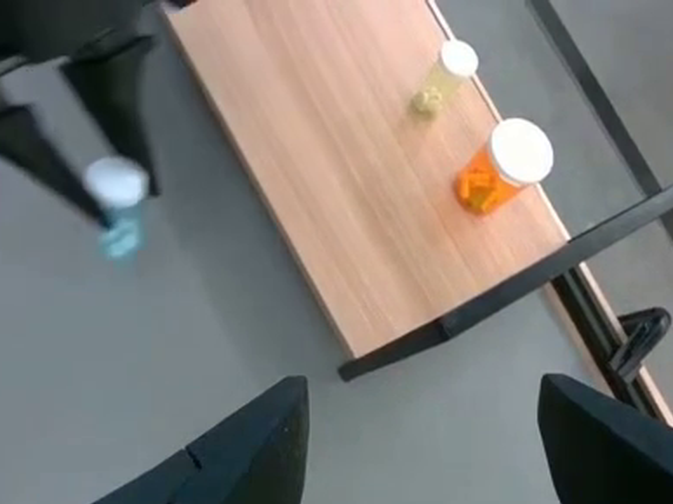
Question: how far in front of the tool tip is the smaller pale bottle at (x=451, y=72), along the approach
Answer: Approx. 12.0 inches

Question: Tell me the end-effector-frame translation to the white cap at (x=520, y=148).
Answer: 3.0 inches right / 1.0 inches up / 11.1 inches forward

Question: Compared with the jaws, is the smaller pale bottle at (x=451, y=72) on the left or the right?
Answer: Right

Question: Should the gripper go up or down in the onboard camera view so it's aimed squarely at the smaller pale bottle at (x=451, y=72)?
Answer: Up

